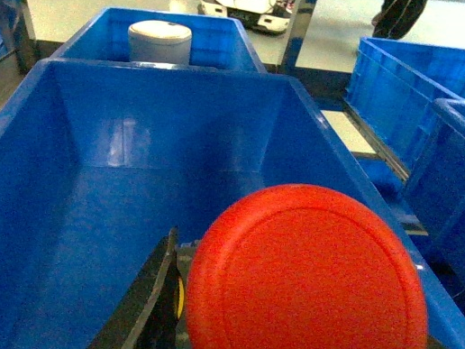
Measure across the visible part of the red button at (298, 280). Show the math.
Real size ≈ 4.0 cm
Endpoints: (187, 280), (420, 280)
Apparent size = 420 - 187 = 233 px
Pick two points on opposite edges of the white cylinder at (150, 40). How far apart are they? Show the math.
Real size ≈ 14.0 cm
Endpoints: (128, 39), (190, 44)
Apparent size = √((190 - 128)² + (44 - 39)²) = 62 px
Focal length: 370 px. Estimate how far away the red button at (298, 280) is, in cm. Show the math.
Distance from the camera = focal length × real size / apparent size = 370 × 4.0 / 233 = 6.4 cm
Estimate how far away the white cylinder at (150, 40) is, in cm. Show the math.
Distance from the camera = focal length × real size / apparent size = 370 × 14.0 / 62 = 83.5 cm
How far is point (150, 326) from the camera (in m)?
0.068
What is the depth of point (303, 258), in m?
0.062
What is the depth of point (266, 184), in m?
0.577
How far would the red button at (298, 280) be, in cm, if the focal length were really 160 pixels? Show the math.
Distance from the camera = focal length × real size / apparent size = 160 × 4.0 / 233 = 2.7 cm
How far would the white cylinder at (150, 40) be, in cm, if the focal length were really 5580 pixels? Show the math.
Distance from the camera = focal length × real size / apparent size = 5580 × 14.0 / 62 = 1260.0 cm
